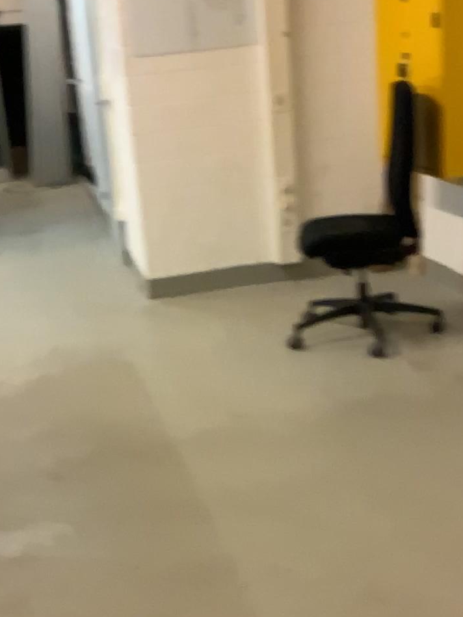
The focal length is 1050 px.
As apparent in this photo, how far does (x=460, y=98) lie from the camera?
452 cm

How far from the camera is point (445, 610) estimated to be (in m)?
2.56

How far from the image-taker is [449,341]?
4.55m

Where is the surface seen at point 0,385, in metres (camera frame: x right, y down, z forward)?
(-0.99, 0.33, 4.47)

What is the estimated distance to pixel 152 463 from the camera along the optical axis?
3.58 meters

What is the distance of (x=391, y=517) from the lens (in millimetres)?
3070

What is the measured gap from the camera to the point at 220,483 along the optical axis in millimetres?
3390

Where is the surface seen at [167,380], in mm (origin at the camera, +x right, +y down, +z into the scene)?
(-272, 308, 4405)

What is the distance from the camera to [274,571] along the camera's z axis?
2.82 meters

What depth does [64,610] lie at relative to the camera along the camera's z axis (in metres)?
2.70

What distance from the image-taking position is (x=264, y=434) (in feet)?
12.3
